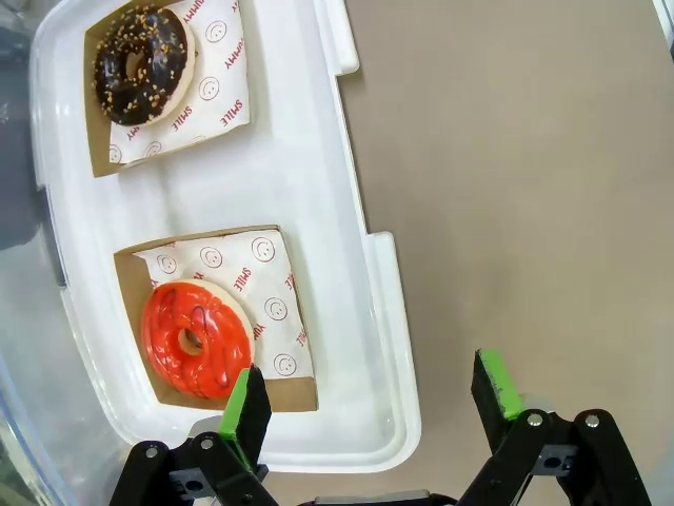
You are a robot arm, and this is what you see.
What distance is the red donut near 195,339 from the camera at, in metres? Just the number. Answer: 0.261
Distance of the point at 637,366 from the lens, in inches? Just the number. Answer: 9.1
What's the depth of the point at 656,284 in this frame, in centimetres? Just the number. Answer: 21.5
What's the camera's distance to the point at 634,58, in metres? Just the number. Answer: 0.185
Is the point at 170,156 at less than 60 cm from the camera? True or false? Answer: true
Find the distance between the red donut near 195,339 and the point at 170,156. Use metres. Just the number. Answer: 0.137
